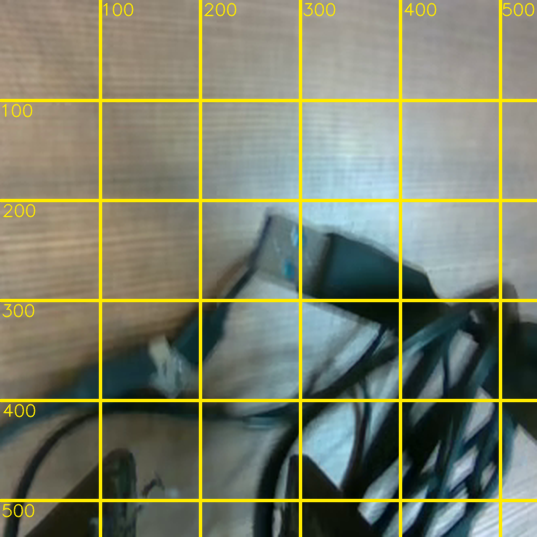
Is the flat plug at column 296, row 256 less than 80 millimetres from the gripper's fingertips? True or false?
true
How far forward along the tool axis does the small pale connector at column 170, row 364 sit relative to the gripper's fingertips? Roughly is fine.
around 78 millimetres
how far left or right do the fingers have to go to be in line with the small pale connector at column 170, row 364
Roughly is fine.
15 millimetres left
